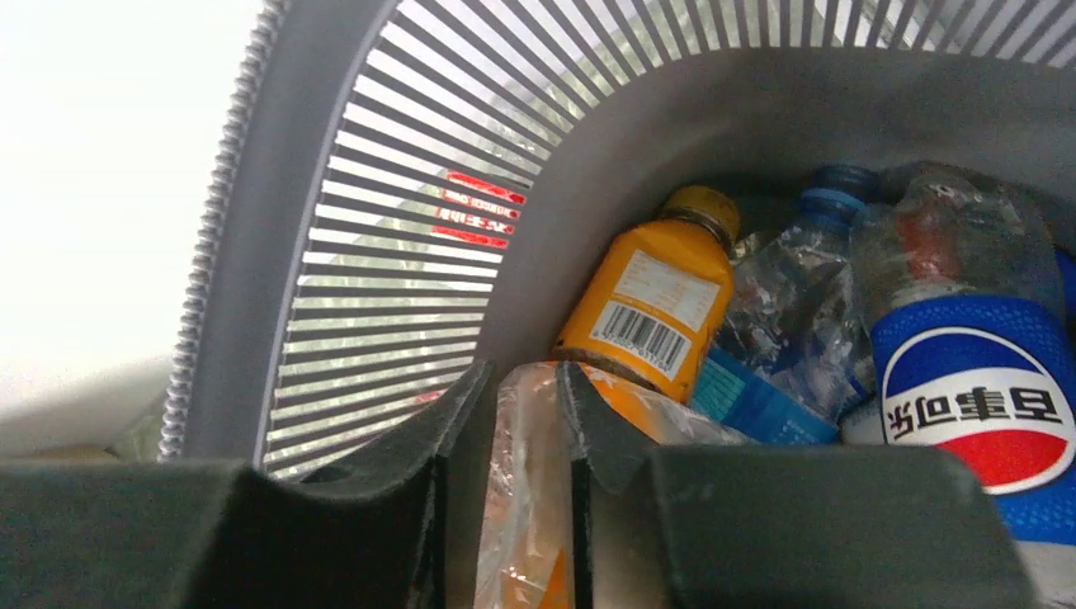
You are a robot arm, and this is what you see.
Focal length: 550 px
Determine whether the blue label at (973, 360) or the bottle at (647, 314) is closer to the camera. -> The blue label.
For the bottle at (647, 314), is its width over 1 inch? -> Yep.
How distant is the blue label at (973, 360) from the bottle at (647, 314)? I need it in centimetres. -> 10.5 centimetres.
